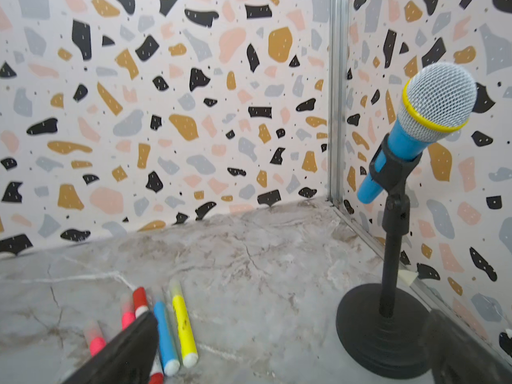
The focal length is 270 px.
the yellow pen forward separation from the jaw tips along the gripper's pointing direction: 14.3 cm.
end effector line-up move for the yellow pen: Left by 13.0 cm, then down by 20.8 cm.
end effector move to the black round stand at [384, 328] (L/R, U/D, F/B): Right by 10.2 cm, then down by 19.6 cm, then forward by 13.6 cm.
the blue microphone fingertip range: 16.7 cm.
